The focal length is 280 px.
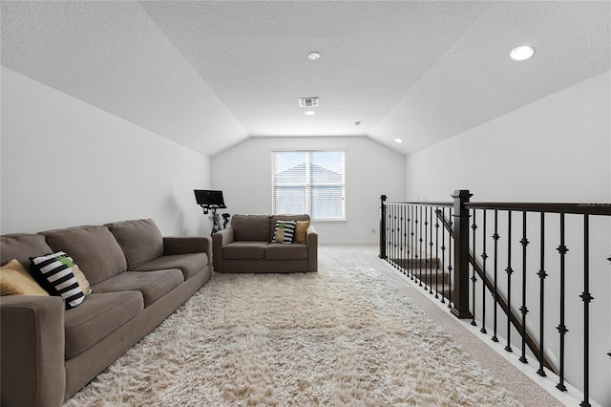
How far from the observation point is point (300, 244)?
420 centimetres

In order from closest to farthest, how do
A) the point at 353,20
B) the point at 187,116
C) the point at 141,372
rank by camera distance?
the point at 141,372, the point at 353,20, the point at 187,116

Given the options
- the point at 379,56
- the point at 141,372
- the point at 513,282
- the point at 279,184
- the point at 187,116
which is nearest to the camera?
the point at 141,372

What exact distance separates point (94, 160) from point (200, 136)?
230 centimetres

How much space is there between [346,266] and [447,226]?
5.29 ft

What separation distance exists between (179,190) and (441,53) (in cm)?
447

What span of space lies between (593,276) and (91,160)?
200 inches

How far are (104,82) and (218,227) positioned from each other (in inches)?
128

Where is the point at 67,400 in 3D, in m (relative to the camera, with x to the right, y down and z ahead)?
(-1.26, 1.04, 1.50)

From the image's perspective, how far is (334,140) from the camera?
22.2 feet

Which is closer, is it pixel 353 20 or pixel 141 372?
pixel 141 372

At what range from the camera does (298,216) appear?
4832mm

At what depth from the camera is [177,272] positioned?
2688 millimetres

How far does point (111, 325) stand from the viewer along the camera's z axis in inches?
69.6

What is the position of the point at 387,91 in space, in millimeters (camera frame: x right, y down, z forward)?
(1132, -1556, 3936)

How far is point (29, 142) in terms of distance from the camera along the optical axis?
2.33 metres

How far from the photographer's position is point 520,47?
250cm

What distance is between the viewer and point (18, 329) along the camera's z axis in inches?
50.8

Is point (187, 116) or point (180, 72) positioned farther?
point (187, 116)

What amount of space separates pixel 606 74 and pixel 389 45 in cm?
186

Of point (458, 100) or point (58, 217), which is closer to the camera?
point (58, 217)

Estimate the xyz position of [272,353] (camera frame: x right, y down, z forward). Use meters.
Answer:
(-0.22, 1.02, 1.94)

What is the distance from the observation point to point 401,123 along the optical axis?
506 cm
